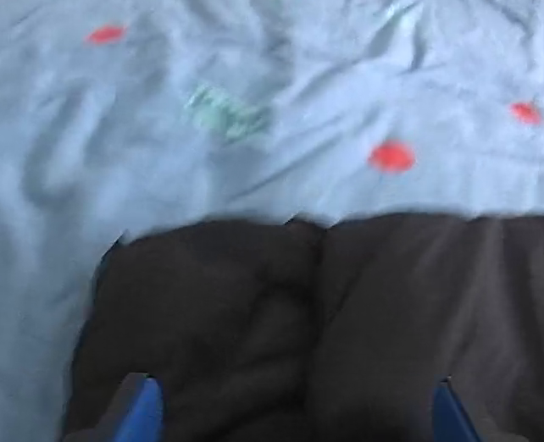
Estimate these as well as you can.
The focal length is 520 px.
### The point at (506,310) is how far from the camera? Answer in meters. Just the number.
0.23

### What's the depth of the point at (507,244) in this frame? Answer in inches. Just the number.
10

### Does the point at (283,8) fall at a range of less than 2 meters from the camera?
Yes

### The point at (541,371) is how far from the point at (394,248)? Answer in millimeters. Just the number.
94

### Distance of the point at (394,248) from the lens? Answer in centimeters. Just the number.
25

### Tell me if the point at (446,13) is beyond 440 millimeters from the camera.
Yes

